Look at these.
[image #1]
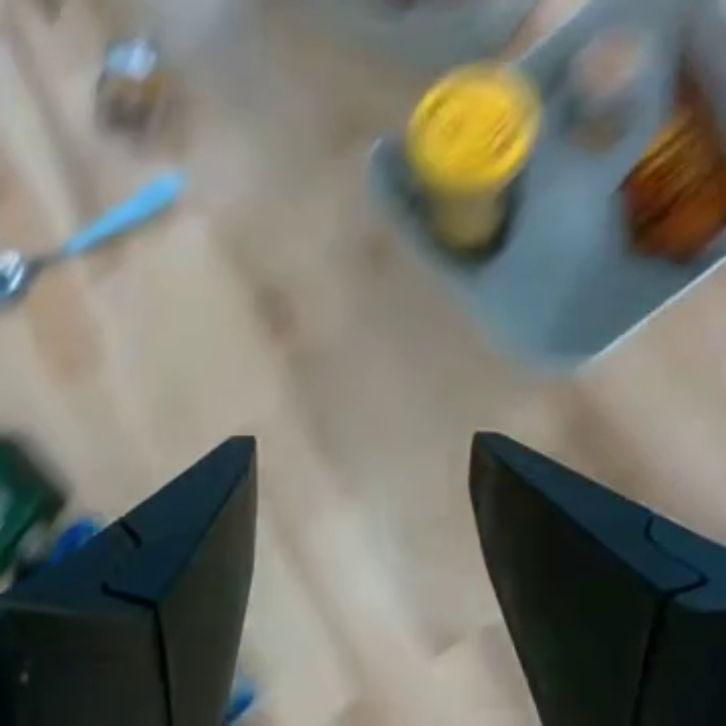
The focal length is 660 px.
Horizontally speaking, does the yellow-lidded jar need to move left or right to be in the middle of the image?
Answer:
left
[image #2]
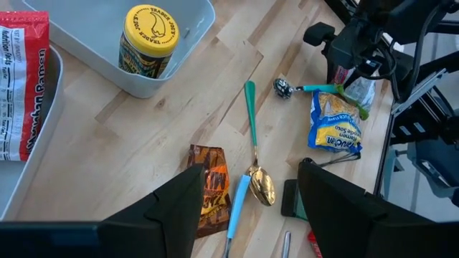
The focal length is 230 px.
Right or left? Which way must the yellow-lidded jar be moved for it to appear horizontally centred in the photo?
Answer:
right
